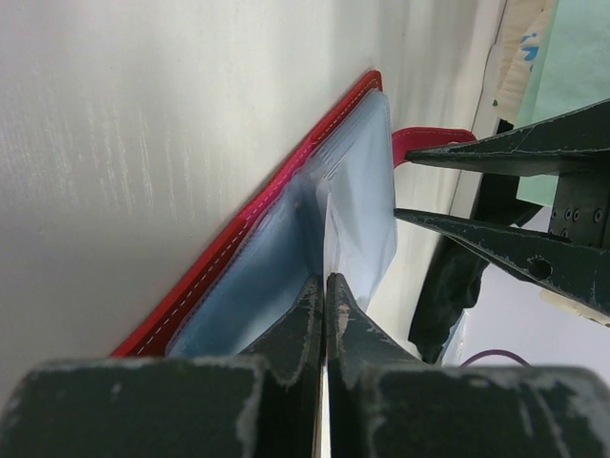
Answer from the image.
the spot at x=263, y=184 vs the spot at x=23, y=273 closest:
the spot at x=23, y=273
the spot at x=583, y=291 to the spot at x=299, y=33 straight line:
12.9 centimeters
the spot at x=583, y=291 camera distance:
13.4 centimeters
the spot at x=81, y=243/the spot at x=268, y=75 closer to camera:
the spot at x=81, y=243
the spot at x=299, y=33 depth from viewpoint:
13.5 centimeters
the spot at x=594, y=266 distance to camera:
13.2 centimeters
